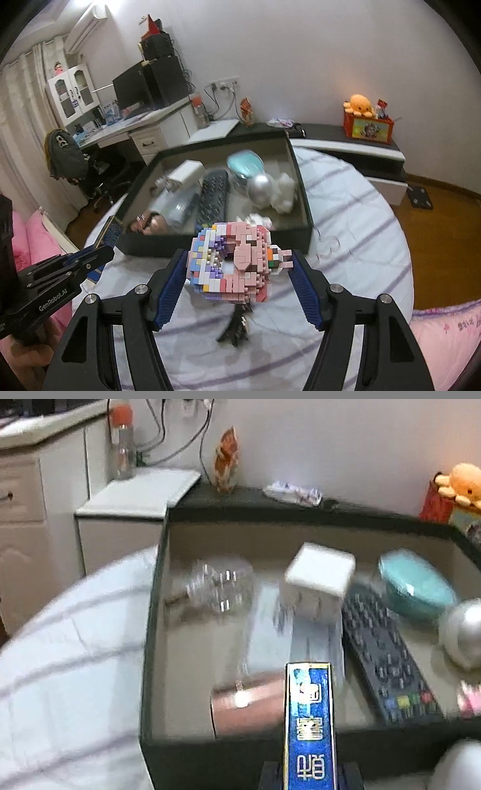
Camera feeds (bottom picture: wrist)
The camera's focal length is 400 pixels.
1. So how far away from us is the spot at pixel column 246, row 399 in this picture, in centimetres? Digits only.
125.5
2. In terms of depth, which comes first from the camera: the spot at pixel column 103, row 559 or the spot at pixel column 371, row 602?
spot at pixel column 371, row 602
3. From where this photo was taken, how far away is the white plug adapter seen at column 319, row 576, in centimetres? Digits only.
25.0
4. Guess how far the teal dish seen at column 416, row 586 is from the lens. Use centimetres. Digits only.
29.7
